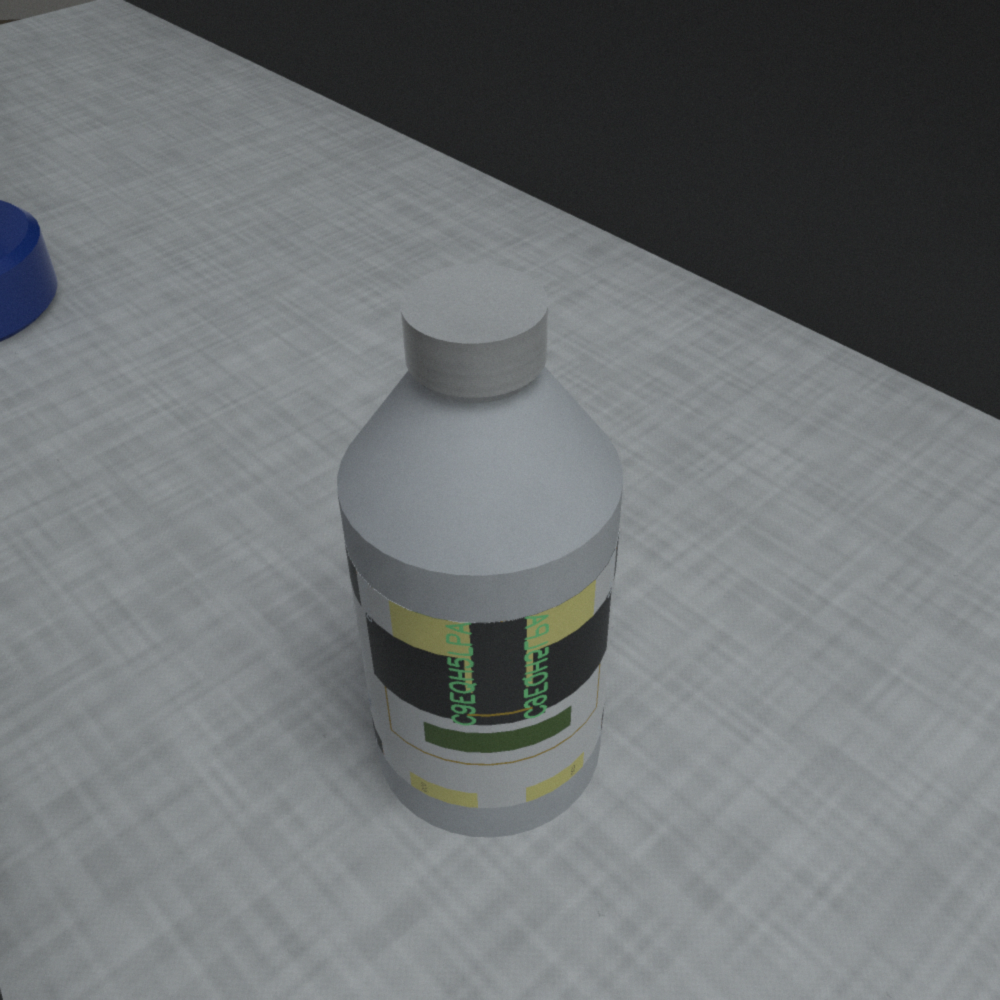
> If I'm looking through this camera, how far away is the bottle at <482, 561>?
approximately 22.3 cm
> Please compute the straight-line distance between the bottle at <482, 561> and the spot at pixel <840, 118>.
approximately 28.6 cm
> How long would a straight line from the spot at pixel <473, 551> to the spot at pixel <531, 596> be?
approximately 1.8 cm
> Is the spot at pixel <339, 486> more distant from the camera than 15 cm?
yes
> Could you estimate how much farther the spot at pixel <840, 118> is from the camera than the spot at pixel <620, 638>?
approximately 7.0 cm
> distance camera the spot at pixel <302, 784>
approximately 30.7 cm
